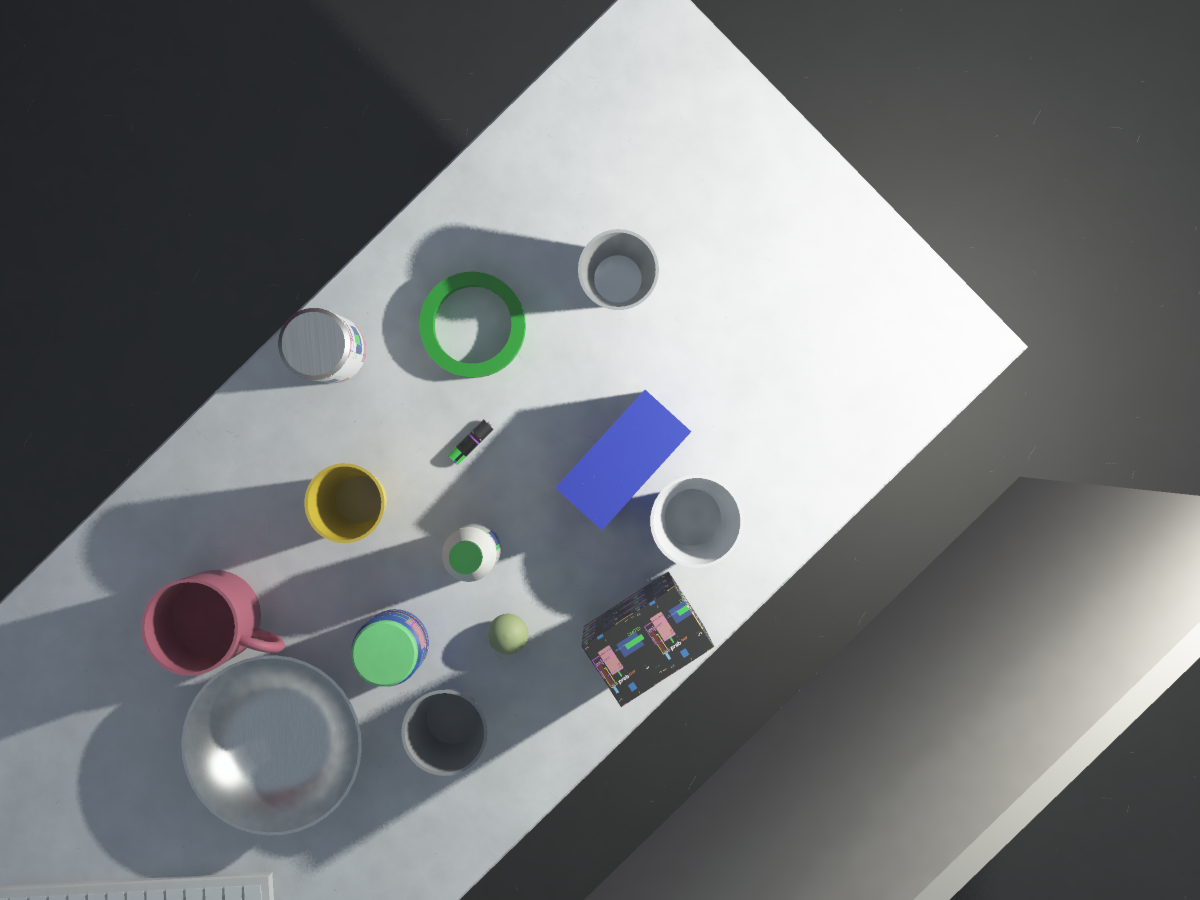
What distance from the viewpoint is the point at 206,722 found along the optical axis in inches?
70.79

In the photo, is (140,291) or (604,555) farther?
(140,291)

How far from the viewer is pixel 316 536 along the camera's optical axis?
71.76 inches

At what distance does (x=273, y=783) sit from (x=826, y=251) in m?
0.749

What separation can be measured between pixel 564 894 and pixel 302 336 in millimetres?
1142

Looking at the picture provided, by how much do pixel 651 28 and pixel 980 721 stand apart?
736mm

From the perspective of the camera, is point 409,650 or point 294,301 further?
point 294,301

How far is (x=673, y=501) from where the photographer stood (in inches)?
71.54

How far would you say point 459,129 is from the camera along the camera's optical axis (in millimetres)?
2553

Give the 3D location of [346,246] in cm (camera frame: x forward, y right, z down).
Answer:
(255.5, -34.8, -27.9)

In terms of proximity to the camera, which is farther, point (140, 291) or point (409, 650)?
point (140, 291)

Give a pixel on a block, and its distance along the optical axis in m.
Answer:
[623,459], 1.730 m

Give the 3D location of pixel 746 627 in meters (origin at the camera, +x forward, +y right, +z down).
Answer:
(2.558, 0.201, 0.244)

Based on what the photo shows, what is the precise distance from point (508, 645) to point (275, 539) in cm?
25.3

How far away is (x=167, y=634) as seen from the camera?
1789mm

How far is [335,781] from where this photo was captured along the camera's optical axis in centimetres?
179.9

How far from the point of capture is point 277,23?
255.3 cm

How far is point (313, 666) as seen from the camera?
177.2cm
